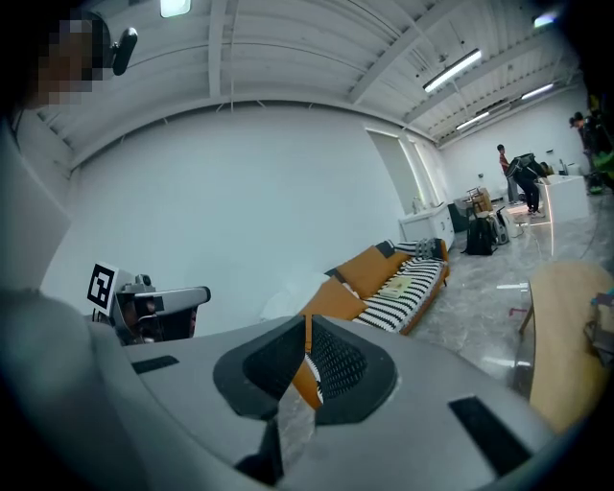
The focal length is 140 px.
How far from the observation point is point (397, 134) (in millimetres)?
2567

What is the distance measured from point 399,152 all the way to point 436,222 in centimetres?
205.4

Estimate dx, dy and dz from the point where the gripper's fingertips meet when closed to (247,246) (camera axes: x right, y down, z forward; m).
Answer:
(-0.479, -0.037, 1.001)

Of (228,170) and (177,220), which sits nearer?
(177,220)

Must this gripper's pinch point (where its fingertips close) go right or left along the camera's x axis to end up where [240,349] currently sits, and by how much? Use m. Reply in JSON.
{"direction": "left", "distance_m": 0.026}

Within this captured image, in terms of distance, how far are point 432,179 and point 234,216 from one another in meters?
4.33

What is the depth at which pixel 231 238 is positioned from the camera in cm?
107.1

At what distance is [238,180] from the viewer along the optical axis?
1.14 metres

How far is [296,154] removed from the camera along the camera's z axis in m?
1.39

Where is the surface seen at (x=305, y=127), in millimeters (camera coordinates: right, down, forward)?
(-30, -1442, 1490)

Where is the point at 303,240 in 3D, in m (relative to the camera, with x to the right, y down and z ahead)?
(-0.039, -0.042, 1.300)

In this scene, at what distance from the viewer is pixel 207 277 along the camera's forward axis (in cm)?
96.7

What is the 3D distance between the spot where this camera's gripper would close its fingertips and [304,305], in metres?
0.94

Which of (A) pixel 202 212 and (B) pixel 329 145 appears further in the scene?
(B) pixel 329 145

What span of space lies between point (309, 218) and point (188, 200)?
1.07 metres

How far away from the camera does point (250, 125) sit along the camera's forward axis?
1.23 metres

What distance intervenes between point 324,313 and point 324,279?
0.33m

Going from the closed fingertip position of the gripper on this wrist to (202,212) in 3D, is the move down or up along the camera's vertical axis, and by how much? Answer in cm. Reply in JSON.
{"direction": "up", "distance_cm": 31.4}

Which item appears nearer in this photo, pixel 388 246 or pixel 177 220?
pixel 177 220

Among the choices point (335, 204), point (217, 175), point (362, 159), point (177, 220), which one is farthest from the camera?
point (362, 159)

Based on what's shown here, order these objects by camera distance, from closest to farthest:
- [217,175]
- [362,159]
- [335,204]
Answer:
[217,175]
[335,204]
[362,159]

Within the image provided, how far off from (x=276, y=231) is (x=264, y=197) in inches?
12.91

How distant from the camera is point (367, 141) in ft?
6.24

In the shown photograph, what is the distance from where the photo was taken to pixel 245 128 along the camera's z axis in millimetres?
1206

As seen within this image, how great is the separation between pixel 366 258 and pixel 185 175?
1.81 metres

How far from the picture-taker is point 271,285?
1.14 m

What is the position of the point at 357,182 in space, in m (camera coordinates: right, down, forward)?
(0.607, -0.767, 1.659)
